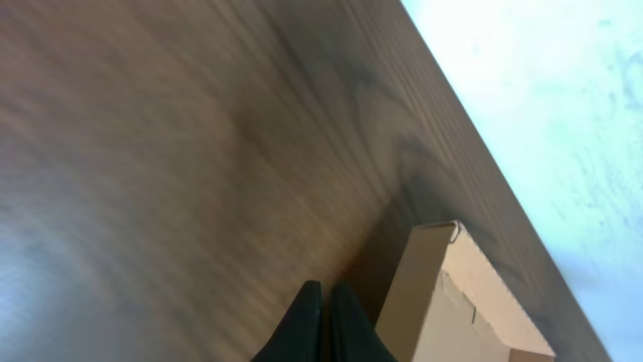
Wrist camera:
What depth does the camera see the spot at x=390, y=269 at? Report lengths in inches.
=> The camera is 12.8 inches from the spot at x=390, y=269.
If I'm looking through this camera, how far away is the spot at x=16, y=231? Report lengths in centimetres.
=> Approximately 18.4 centimetres.
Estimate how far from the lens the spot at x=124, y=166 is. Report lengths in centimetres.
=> Maybe 20.9 centimetres.
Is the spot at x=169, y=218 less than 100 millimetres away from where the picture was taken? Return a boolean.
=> False
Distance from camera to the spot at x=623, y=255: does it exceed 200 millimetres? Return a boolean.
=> True
